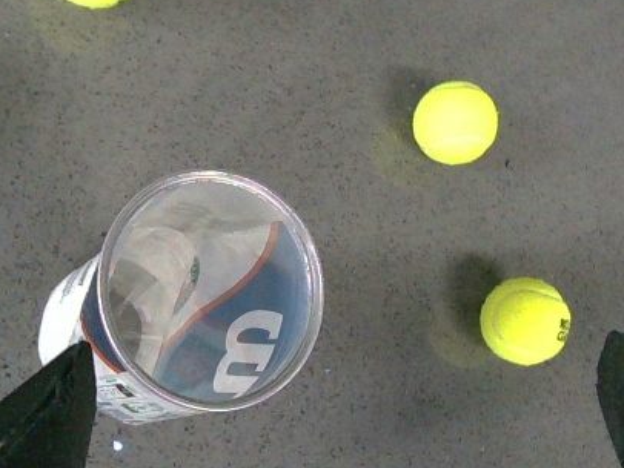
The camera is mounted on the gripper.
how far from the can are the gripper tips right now About 112 mm
